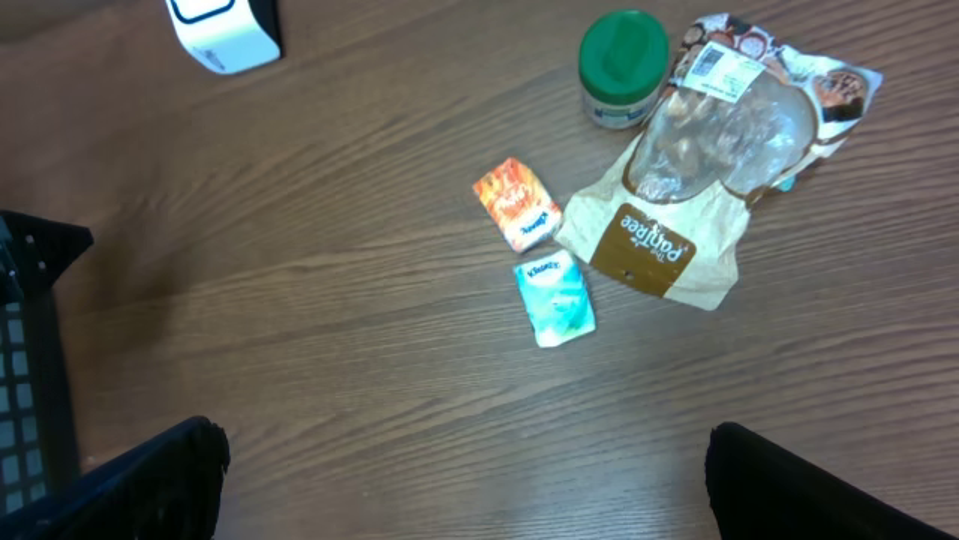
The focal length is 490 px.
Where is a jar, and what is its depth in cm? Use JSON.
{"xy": [624, 50], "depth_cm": 35.9}
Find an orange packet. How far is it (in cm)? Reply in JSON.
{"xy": [511, 192], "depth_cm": 43.4}
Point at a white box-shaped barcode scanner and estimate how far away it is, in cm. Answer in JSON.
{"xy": [228, 35], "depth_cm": 48.9}
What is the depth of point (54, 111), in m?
0.62
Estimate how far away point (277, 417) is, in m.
0.51
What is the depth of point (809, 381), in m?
0.39
